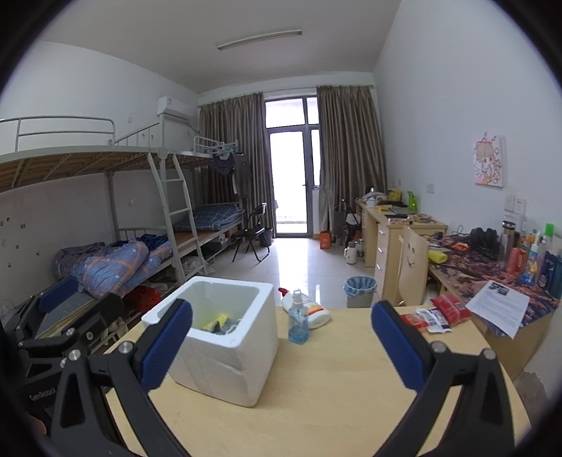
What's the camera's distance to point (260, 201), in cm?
Roughly 377.7 centimeters from the viewpoint.
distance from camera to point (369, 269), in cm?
245.8 centimeters, roughly.
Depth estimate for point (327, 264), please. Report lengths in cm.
About 268.3 centimeters from the camera.
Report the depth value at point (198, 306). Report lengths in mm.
It's about 400 millimeters away.
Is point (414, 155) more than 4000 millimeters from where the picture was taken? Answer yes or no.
No.
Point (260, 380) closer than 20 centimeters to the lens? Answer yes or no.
No.
